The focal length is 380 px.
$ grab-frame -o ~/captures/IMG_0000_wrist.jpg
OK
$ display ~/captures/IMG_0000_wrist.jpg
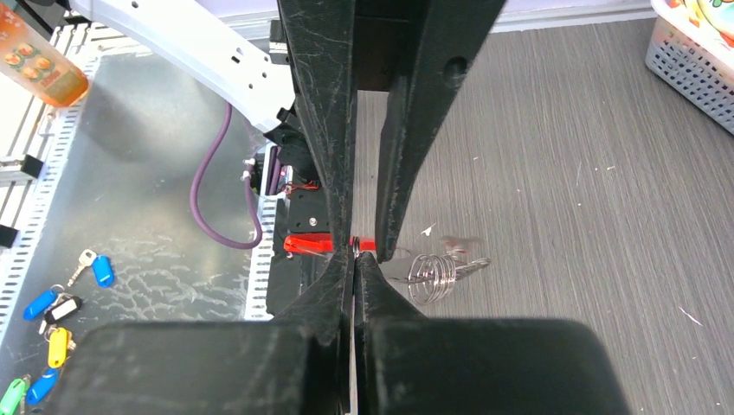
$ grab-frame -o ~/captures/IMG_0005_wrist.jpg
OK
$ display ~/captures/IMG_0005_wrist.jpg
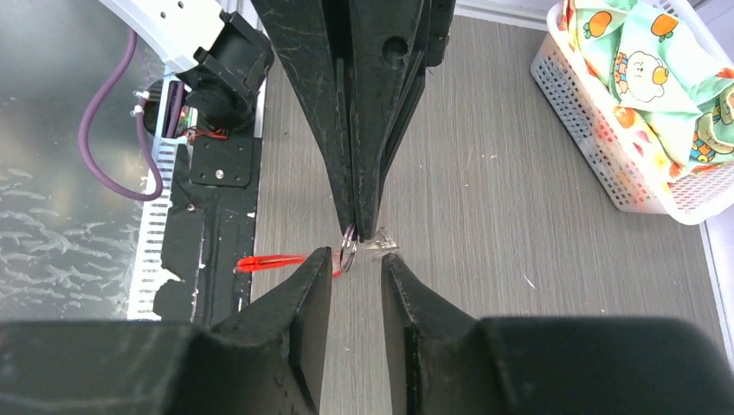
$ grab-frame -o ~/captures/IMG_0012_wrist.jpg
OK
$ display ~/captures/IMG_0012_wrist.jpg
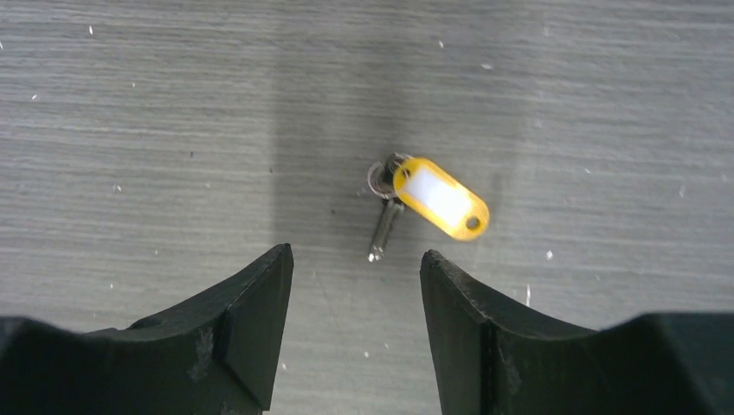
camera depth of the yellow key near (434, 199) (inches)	6.6
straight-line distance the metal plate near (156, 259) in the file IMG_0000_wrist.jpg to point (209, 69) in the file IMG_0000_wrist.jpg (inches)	11.3
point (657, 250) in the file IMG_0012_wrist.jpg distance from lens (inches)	6.8
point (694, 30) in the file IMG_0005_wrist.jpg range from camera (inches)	22.1
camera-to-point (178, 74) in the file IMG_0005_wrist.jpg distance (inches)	14.3
